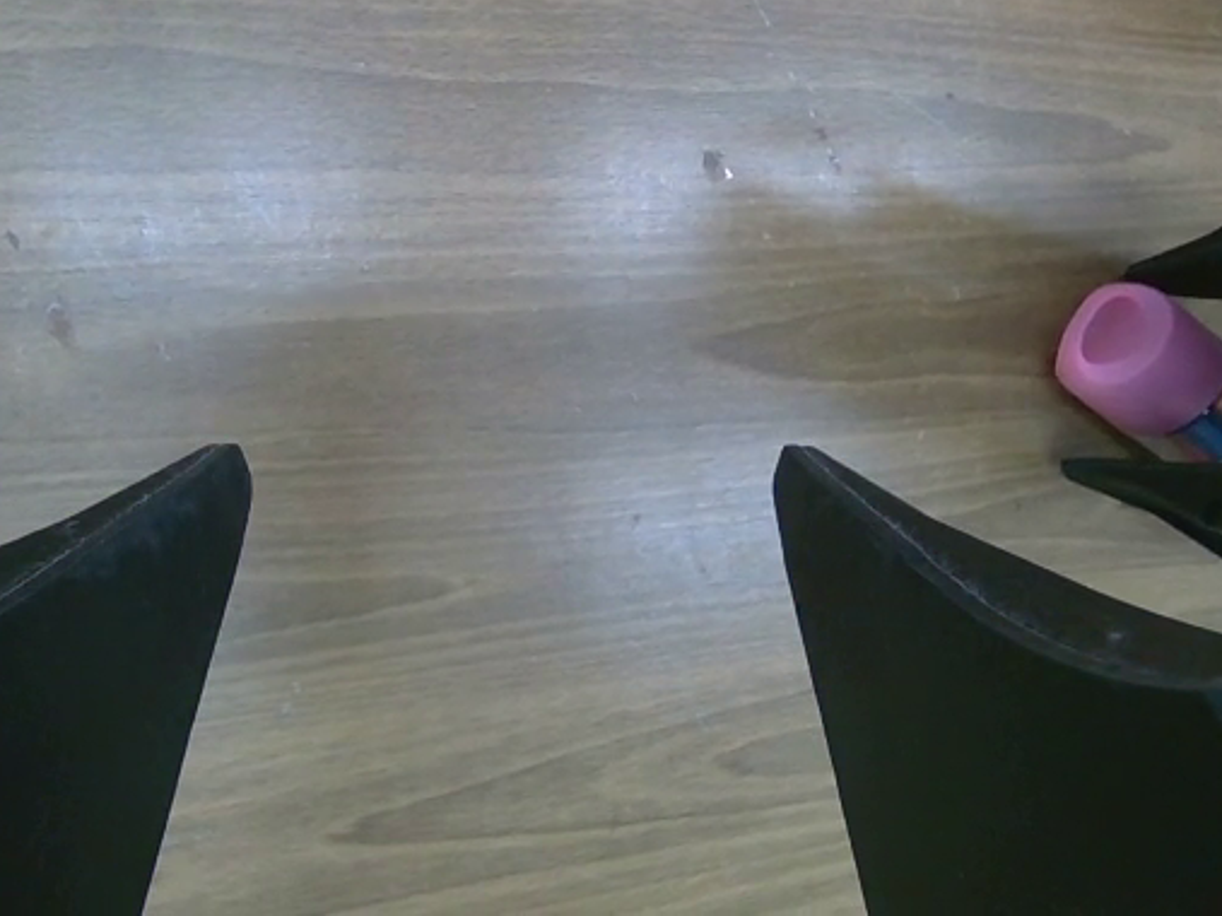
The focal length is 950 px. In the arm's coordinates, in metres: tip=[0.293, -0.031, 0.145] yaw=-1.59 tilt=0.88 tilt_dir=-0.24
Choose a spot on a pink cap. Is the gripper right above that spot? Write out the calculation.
Pink cap: pixel (1138, 360)
Where the gripper would land: (410, 404)
Gap right in the image ≈ 0.224 m
Gap up in the image ≈ 0.011 m
Image right, in the arm's axes = (cos(yaw), sin(yaw)) = (cos(-1.59), sin(-1.59)) = (-0.019, -1.000)
Image up, in the arm's axes = (-sin(yaw), cos(yaw)) = (1.000, -0.019)
Move = gap right × image right + gap up × image up = 0.224 × (-0.019, -1.000) + 0.011 × (1.000, -0.019) = (0.007, -0.224) m
New position = tip + move = (0.293, -0.031) + (0.007, -0.224) = (0.300, -0.255) m
Distance to move = √(0.007² + (-0.224)²) = 0.224 m
Lined up (within 0.02 m)? 0.224 ≥ 0.02, so no
